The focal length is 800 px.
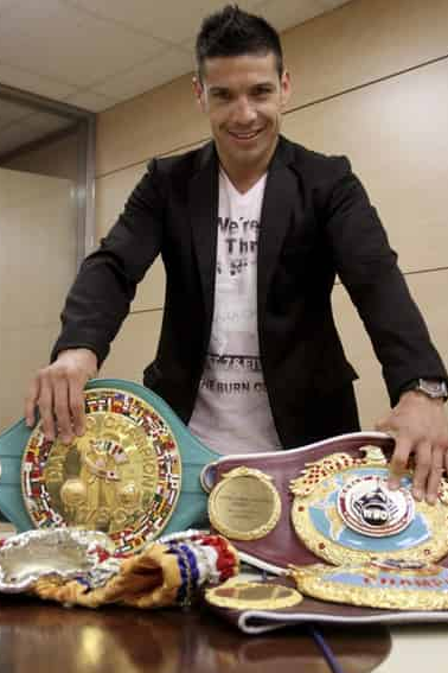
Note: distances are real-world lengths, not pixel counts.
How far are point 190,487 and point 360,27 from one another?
268 centimetres

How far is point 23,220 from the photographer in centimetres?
427

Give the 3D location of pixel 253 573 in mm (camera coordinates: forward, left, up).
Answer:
(1005, -36, -298)

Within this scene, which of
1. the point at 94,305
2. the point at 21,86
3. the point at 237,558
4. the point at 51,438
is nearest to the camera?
the point at 237,558

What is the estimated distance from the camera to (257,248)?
1427 mm

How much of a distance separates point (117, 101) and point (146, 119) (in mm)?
239

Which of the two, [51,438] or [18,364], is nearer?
[51,438]

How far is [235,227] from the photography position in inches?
58.2

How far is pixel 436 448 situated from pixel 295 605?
1.25 ft

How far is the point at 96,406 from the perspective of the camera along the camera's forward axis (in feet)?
3.82

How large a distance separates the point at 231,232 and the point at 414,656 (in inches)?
37.2

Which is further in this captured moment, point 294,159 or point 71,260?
point 71,260

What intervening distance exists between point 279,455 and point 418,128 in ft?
7.65

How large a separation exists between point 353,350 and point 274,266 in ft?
6.04

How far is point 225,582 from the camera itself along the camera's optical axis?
0.85 meters

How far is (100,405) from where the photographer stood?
116 centimetres

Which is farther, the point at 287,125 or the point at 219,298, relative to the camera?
the point at 287,125

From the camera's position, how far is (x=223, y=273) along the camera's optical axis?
1457 mm

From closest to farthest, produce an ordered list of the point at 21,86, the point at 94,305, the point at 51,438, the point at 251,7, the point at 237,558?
the point at 237,558 → the point at 51,438 → the point at 94,305 → the point at 251,7 → the point at 21,86

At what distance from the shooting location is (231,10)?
1450 mm

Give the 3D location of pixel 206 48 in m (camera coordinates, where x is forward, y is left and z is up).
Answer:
(1.42, 0.03, 0.51)

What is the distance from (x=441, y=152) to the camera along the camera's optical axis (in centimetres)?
298

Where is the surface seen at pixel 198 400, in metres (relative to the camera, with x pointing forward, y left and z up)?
(1.47, 0.05, -0.12)
